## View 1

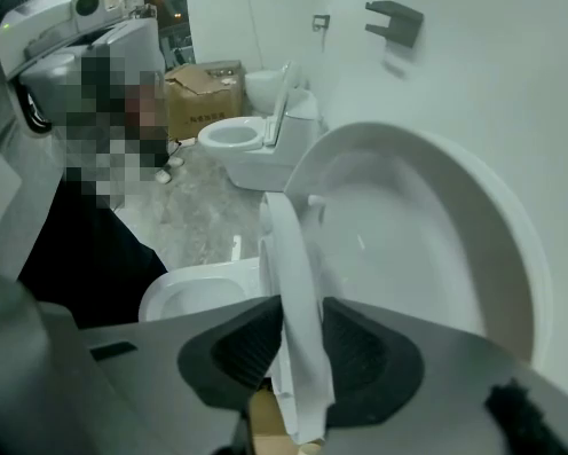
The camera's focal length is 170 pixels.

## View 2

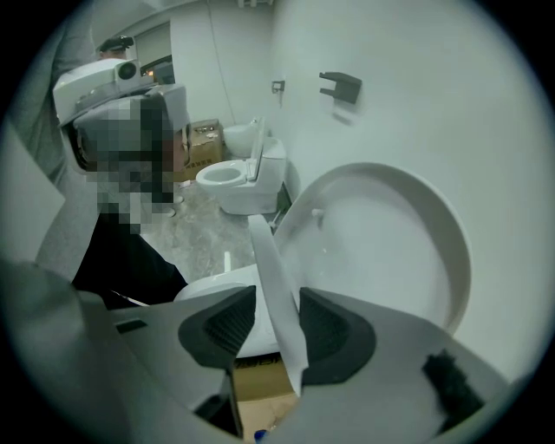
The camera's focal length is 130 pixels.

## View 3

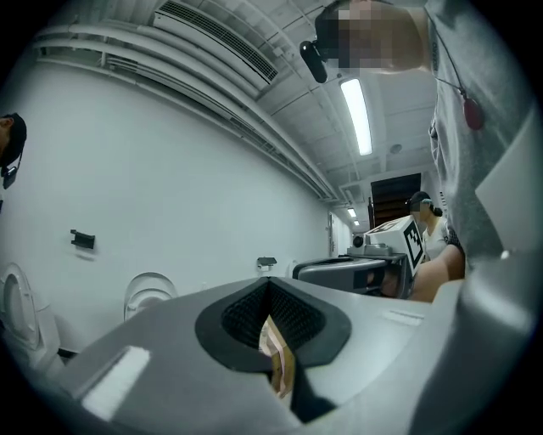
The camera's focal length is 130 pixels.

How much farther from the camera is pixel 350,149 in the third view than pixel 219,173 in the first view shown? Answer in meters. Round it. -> 0.29 metres
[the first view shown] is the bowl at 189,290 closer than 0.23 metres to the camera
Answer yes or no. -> no
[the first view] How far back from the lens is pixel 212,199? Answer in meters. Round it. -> 1.20 metres
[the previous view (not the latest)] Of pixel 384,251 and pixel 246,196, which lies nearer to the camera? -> pixel 384,251
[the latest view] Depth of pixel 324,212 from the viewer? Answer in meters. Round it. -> 3.37 metres
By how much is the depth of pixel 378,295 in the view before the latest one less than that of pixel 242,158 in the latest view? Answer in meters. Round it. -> 1.36 metres
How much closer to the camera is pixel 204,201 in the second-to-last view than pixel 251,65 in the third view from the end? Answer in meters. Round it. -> 0.40 metres
